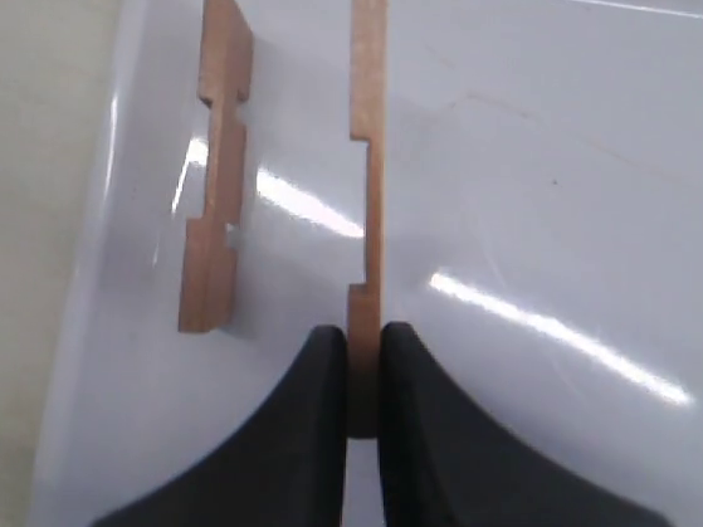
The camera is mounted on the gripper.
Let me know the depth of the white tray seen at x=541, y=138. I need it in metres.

About 0.165 m.

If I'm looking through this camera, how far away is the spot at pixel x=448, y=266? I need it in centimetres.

16.4 cm from the camera.

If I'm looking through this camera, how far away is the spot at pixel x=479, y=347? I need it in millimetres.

Its depth is about 164 mm.

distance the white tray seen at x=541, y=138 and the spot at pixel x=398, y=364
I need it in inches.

3.7 in

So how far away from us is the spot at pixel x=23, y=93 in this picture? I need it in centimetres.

About 16.3 cm from the camera.

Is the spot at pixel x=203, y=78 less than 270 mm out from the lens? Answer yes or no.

Yes.

